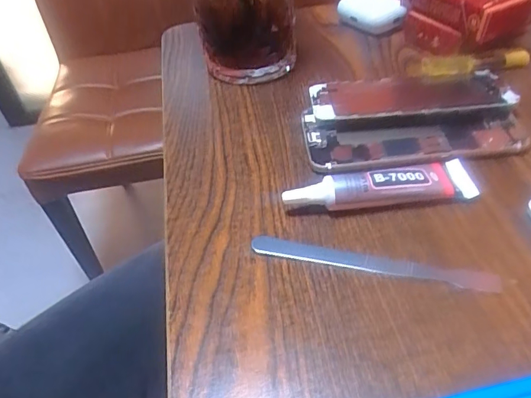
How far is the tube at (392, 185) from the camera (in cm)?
25.0
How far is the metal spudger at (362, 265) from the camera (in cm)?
22.5
